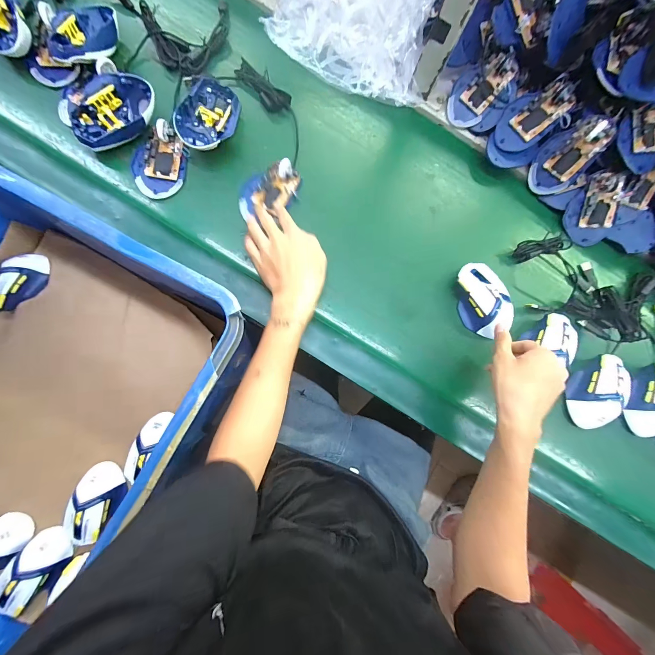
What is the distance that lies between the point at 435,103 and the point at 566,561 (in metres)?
1.69

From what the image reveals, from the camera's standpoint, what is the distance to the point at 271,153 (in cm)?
45.5

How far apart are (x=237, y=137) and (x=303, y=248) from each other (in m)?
0.24

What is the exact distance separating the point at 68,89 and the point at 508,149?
2.183 feet

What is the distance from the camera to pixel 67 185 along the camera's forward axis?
1.327 feet

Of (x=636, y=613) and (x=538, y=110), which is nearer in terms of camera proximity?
(x=538, y=110)

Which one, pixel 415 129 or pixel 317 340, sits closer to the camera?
pixel 317 340

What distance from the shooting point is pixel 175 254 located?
0.41m

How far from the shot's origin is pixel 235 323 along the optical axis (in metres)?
0.37

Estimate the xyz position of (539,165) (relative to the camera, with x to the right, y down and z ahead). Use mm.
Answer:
(345, -263, 471)

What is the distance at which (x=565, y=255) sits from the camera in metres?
0.48

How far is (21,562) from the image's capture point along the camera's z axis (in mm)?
431

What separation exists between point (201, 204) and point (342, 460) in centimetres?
46.0

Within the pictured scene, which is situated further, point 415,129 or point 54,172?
point 415,129

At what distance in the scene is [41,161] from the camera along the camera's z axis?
404 mm

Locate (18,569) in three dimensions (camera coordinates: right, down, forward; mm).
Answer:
(-457, 358, 428)

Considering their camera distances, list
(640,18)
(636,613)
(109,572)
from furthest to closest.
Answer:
(636,613), (640,18), (109,572)

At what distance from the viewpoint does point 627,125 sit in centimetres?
41.7

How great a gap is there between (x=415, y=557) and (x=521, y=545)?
0.15 meters

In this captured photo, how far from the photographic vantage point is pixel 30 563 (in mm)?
433

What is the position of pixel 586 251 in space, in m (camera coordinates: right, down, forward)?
(0.438, -0.128, 0.490)

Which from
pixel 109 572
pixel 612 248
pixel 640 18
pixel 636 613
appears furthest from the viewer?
pixel 636 613

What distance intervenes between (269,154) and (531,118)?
40.5 centimetres
